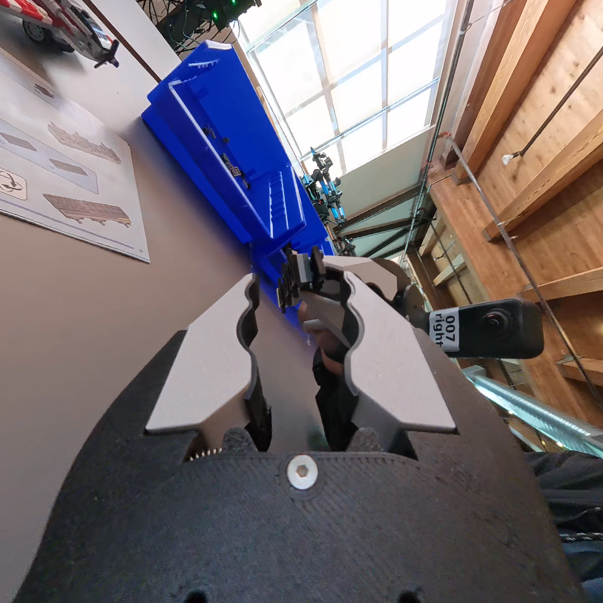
depth at the point at [426, 163] (inches) ... 189.2
estimated 3D distance, the point at [86, 316] to the point at [426, 163] (inches) ... 232.4
camera range to the point at [26, 139] (inches) ... 6.0
